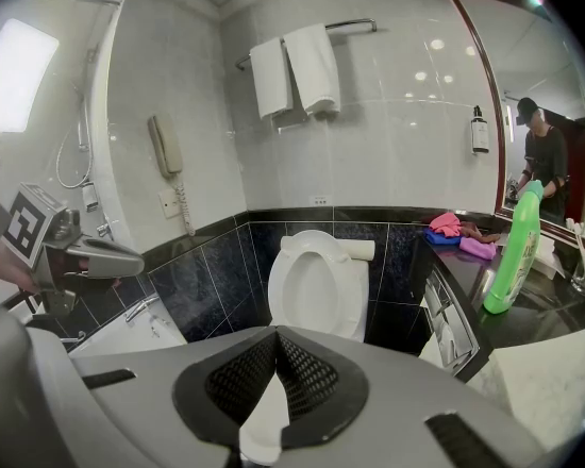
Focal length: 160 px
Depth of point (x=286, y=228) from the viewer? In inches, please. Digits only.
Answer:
31.8
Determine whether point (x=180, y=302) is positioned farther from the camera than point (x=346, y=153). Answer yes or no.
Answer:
No.
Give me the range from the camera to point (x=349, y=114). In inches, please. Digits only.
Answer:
21.0
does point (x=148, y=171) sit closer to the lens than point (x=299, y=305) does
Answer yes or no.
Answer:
Yes.
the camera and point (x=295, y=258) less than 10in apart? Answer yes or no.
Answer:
No.
